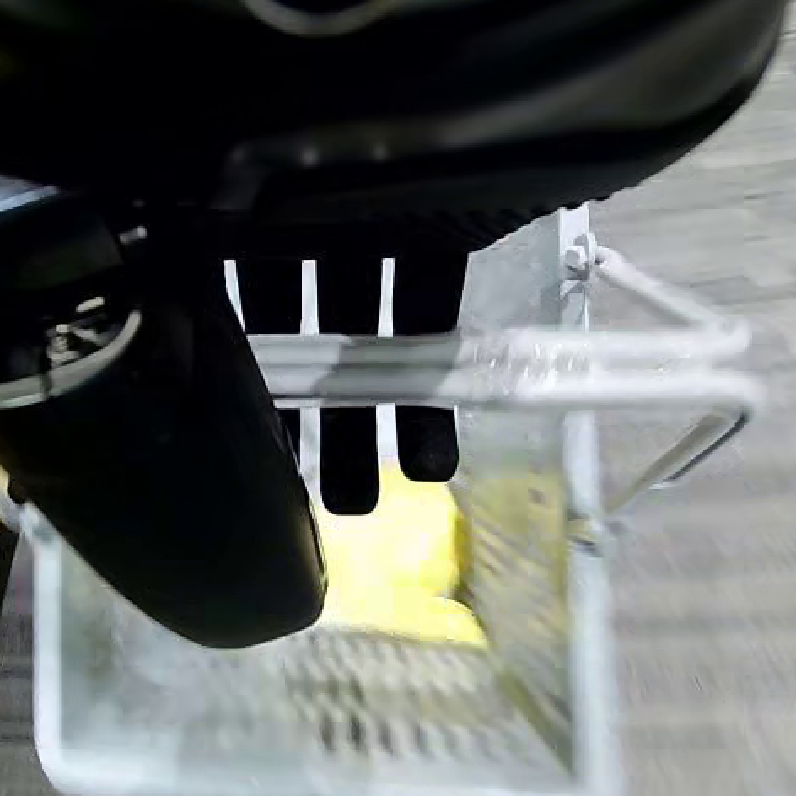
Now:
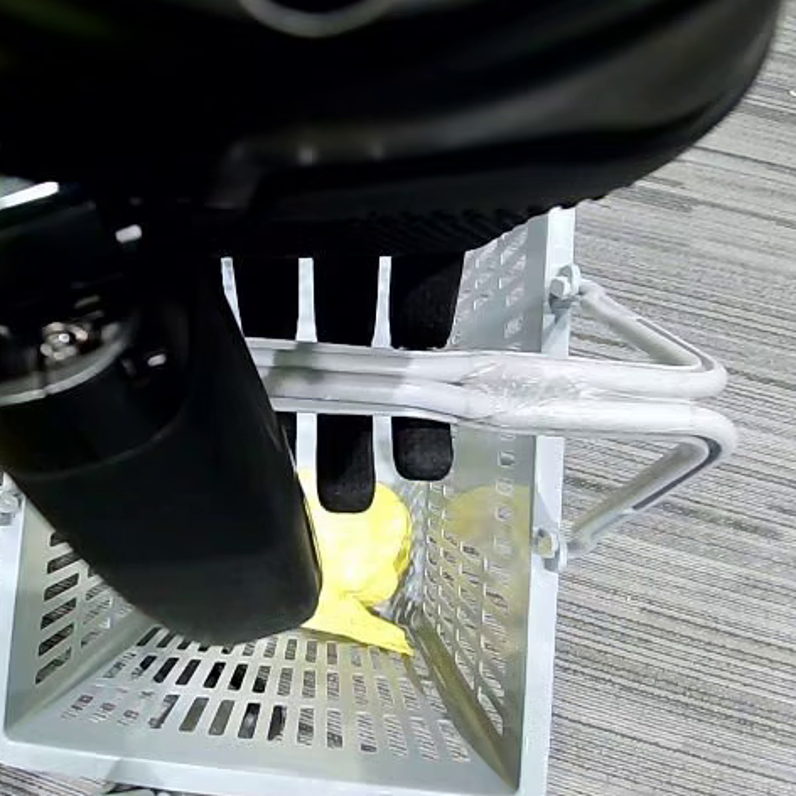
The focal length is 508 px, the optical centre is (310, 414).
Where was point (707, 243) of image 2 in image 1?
hidden
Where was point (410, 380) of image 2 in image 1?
moved
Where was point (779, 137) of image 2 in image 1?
hidden
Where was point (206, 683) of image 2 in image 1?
hidden
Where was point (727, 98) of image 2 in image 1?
on the gripper
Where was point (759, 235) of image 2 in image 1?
hidden
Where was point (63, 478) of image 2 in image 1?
on the gripper
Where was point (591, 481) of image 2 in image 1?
hidden
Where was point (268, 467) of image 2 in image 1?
on the gripper
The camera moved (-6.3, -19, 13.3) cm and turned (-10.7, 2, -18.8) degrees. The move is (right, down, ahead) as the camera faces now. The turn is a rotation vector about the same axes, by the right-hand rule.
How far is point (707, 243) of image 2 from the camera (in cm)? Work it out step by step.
In image 1: hidden, so can't triangulate
Estimated depth ≈ 73.9 cm
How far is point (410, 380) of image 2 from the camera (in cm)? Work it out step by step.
In image 1: it moved, so can't triangulate
Estimated depth ≈ 9.9 cm
